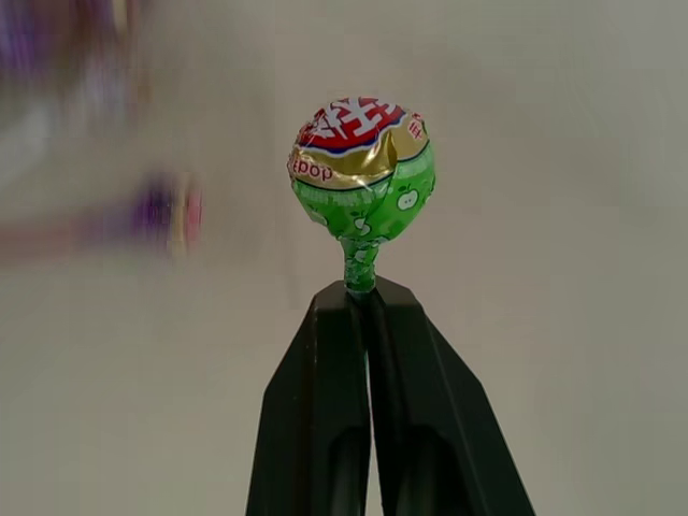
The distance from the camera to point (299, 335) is 8cm.
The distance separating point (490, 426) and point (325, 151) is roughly 5cm.
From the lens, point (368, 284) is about 9cm away.
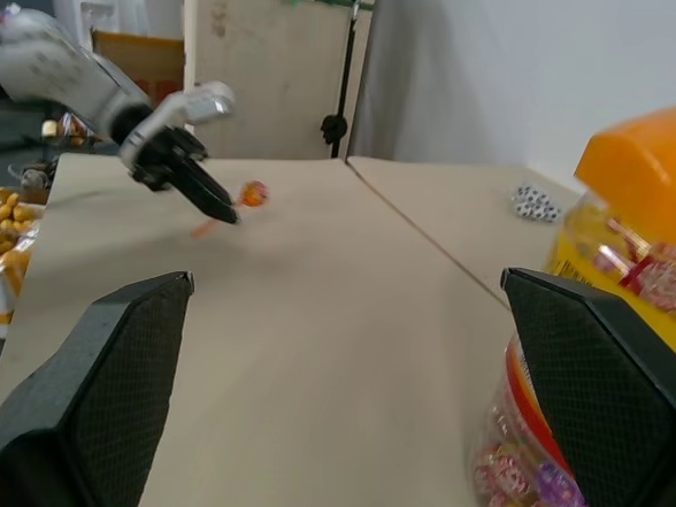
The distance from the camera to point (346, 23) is 93cm.
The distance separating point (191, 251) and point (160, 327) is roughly 38cm.
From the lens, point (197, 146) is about 42cm away.
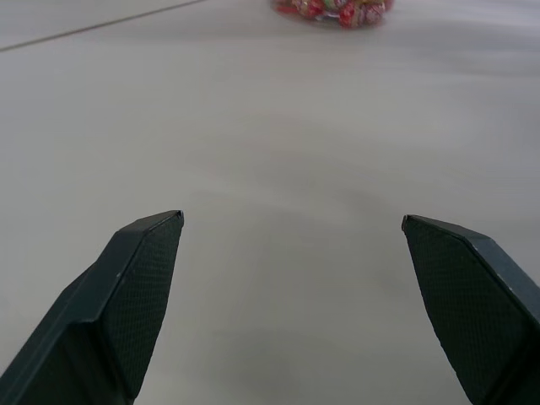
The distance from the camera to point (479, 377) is 7cm.
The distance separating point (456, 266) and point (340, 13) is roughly 33cm.
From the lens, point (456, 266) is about 7cm away.
